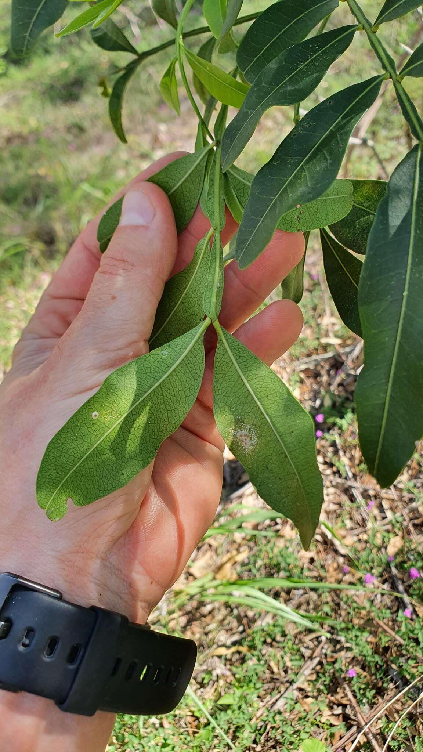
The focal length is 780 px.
What's the range from the camera to the green leaflet at (267, 433)?
Answer:
About 26.4 cm.
Compute the norm of the vector from the spot at (105, 449) to the green leaflet at (267, 433).
Answer:
5.4 cm or so.
the depth at the spot at (111, 453)?
Answer:
25.8 cm, roughly.
Distance of the spot at (105, 449) from camera < 40 cm? Return a boolean.
Answer:
true
What's the depth of the spot at (187, 346) in this frame?
Answer:
The spot at (187, 346) sits about 27.9 cm away.
Please report the distance between the lens and the spot at (74, 483).
Answer:
25.5 cm.
Length of the straight line joining the spot at (111, 453) and the spot at (187, 346)?
Answer:
About 4.8 cm, straight-line.
